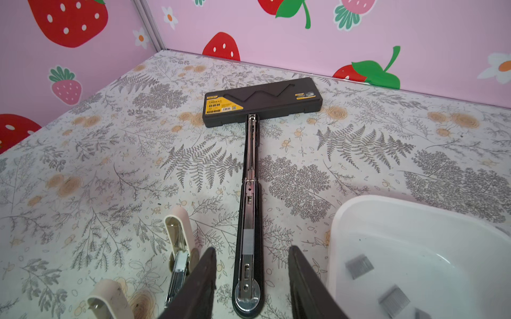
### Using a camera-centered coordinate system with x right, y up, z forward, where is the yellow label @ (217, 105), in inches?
(-2.9, 3.9, 15.0)

